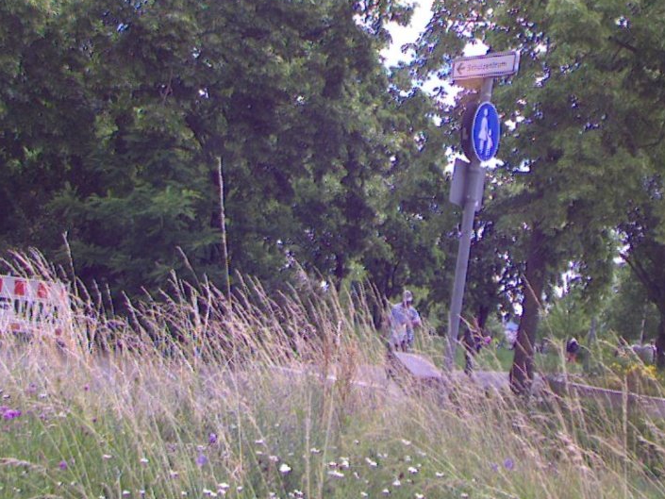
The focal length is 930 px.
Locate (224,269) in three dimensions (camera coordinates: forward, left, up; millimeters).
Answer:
(18261, 2140, -377)

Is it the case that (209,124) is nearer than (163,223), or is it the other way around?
(163,223)

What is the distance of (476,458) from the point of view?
5.28 m

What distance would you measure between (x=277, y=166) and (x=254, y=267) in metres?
2.10

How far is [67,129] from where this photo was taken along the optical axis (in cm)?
1743

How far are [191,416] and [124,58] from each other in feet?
40.5

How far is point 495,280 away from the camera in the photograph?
49969 mm

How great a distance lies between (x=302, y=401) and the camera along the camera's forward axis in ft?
16.3

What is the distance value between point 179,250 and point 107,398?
41.8 ft

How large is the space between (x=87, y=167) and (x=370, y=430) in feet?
45.1

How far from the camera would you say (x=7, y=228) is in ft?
67.3

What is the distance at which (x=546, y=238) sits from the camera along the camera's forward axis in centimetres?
1626

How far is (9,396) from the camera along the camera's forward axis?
17.1 feet

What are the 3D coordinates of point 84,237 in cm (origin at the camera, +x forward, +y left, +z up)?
(1741, 464, 21)

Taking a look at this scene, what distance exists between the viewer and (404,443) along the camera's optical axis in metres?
5.05

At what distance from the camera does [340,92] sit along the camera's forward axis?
1975 centimetres

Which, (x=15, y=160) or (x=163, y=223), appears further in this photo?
(x=15, y=160)

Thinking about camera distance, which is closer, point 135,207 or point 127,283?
point 135,207

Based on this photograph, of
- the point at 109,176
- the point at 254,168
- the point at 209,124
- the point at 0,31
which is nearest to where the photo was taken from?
the point at 0,31

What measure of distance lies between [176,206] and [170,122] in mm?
1862

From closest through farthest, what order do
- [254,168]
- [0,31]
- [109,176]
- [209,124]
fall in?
1. [0,31]
2. [109,176]
3. [254,168]
4. [209,124]

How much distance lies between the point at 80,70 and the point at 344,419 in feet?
46.4

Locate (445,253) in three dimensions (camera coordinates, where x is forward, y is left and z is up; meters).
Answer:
(45.96, -5.55, -0.19)
